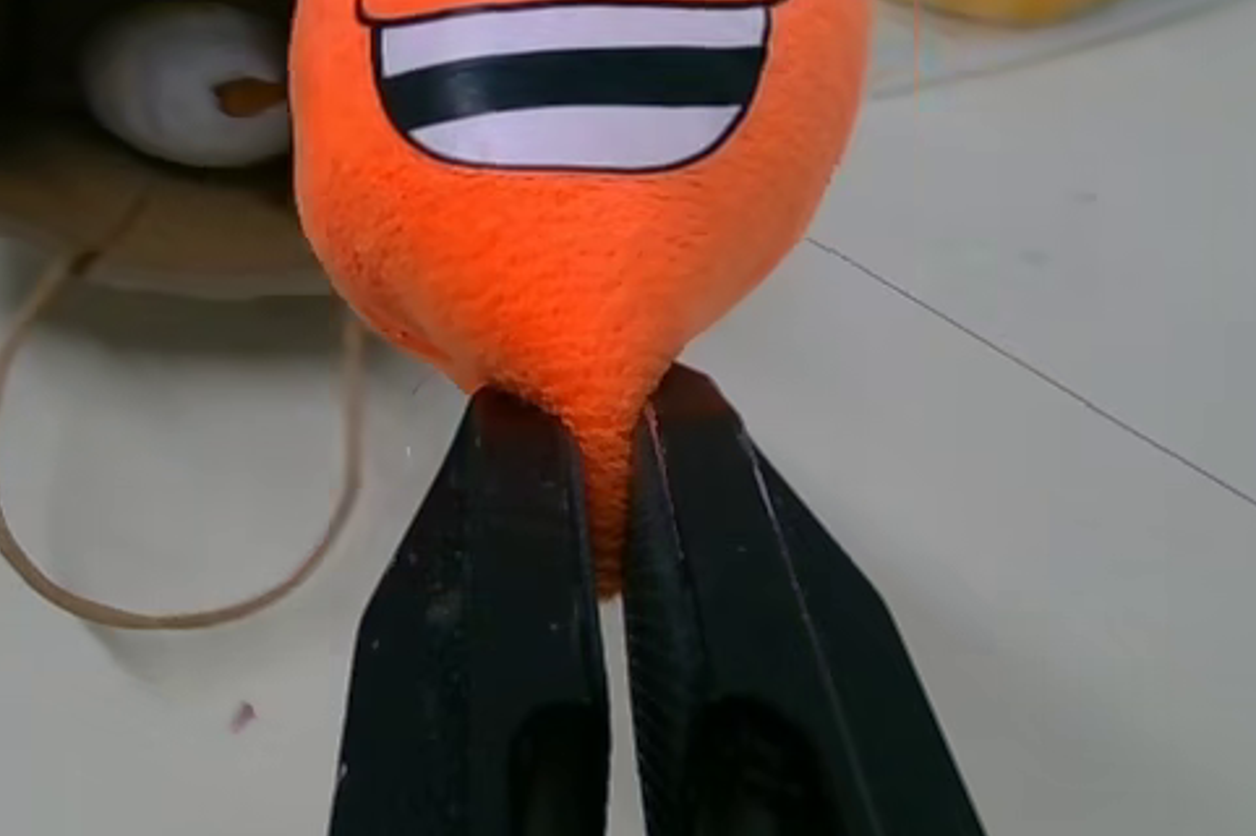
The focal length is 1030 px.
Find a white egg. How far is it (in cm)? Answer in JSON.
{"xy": [186, 82], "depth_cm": 29.9}
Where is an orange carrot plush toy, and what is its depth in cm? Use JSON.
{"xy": [580, 30], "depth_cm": 10.1}
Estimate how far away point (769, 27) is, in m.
0.105
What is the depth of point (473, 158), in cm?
9.8
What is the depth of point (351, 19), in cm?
11.4
